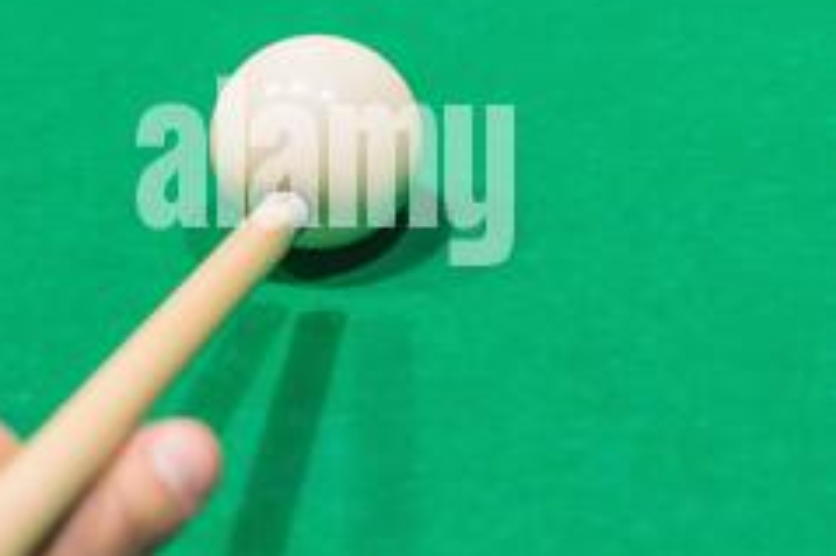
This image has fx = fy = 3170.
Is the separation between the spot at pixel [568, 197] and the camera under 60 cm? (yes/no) no
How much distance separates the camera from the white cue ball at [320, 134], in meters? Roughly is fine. 0.83 m
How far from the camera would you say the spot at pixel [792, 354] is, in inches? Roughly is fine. 32 in
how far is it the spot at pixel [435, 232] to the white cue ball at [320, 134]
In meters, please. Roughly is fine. 0.06 m
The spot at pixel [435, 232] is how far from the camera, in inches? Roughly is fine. 34 in
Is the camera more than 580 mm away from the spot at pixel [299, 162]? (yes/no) yes
